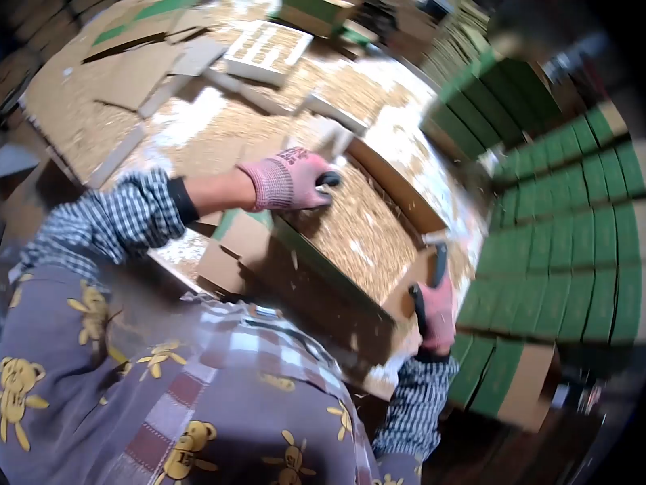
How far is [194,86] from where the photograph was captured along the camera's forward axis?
580mm

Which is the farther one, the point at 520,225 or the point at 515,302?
the point at 520,225

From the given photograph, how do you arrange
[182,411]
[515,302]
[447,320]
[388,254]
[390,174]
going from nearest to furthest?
[182,411]
[447,320]
[390,174]
[388,254]
[515,302]

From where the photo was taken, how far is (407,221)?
45.9 centimetres

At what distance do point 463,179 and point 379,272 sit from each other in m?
0.687

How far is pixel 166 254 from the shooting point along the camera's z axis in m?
0.524

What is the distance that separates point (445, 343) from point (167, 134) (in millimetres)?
817

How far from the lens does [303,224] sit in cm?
38.7

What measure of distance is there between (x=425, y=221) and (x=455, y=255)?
0.480 m

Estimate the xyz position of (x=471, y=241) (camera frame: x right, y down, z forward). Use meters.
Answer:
(0.582, -0.006, 0.838)

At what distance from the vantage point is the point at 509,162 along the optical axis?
2.681ft

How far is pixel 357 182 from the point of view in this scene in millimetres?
425

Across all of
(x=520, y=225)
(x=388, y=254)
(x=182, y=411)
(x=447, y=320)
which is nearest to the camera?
(x=182, y=411)

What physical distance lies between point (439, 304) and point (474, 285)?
61.2 cm

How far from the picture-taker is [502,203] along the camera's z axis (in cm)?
81.6

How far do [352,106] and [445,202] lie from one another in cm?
46.8

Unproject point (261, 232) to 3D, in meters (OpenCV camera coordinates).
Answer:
(-0.126, -0.020, 0.498)

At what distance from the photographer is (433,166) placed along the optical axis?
812mm

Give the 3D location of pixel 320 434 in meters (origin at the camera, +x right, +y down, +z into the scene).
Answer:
(0.003, 0.164, 0.165)

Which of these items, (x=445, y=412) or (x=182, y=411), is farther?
(x=445, y=412)

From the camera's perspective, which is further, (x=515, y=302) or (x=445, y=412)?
(x=445, y=412)

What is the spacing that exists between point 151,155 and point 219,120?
8.79 inches

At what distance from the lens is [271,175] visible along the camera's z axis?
0.254 metres
